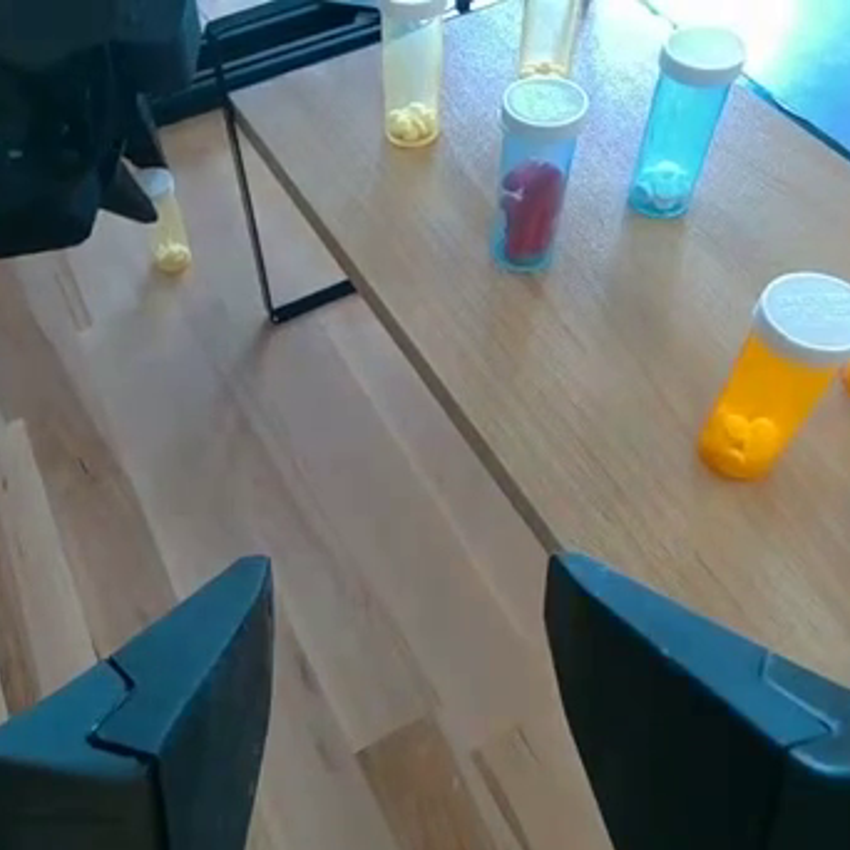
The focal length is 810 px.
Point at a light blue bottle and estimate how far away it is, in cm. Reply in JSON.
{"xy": [704, 50], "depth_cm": 25.6}
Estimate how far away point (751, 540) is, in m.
0.23
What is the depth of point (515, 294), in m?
0.28
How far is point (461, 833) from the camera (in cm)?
32.0
